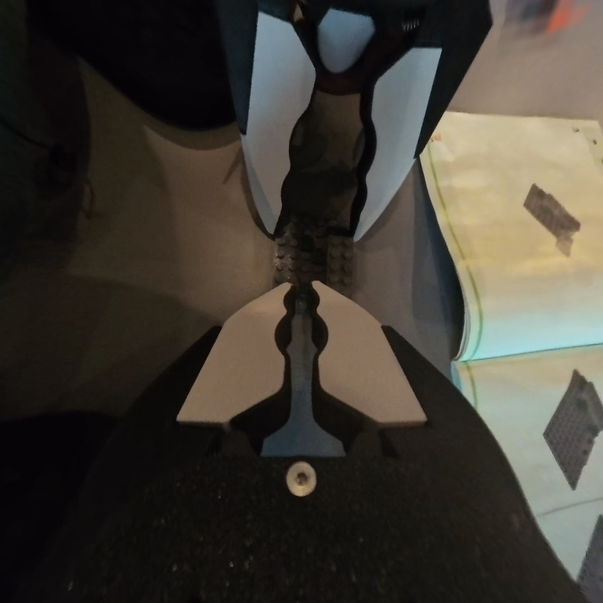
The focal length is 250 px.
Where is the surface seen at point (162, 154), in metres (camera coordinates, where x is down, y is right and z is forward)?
(-0.095, -0.089, 0.162)

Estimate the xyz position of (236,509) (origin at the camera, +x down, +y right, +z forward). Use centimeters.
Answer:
(3.7, -1.2, 4.5)

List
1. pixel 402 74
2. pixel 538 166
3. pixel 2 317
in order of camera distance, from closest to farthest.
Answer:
pixel 402 74 < pixel 2 317 < pixel 538 166

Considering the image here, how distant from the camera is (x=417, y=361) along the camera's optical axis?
0.081 m

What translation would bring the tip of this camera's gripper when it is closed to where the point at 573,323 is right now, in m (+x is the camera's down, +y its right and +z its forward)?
(0.023, 0.179, 0.022)

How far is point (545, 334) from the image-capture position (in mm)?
165

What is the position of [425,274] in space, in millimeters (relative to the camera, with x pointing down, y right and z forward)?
(-19, 87, 178)

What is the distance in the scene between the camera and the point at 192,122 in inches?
6.46

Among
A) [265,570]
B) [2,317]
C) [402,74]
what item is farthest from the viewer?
[2,317]

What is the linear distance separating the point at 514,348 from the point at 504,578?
0.167m

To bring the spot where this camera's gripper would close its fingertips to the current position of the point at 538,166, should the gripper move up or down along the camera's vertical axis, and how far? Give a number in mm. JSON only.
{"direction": "up", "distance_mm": 98}

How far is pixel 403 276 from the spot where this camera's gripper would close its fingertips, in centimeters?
7.7

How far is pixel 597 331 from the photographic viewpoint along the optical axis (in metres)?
0.171

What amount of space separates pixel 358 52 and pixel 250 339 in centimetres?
14.5

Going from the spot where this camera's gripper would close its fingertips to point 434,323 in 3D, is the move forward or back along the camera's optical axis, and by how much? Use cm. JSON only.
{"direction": "forward", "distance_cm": 2.9}

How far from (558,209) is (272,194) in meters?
0.212

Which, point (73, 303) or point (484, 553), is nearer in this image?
point (484, 553)

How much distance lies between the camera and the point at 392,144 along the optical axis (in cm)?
12.5

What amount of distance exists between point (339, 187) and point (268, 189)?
64 mm

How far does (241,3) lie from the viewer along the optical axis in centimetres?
9.3

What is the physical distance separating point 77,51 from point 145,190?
0.100 metres

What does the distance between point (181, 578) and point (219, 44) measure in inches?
9.33

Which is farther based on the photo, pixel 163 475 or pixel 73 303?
pixel 73 303

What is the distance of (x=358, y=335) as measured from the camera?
91 mm

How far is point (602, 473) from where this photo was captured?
0.172m

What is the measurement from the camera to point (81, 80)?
16.1cm
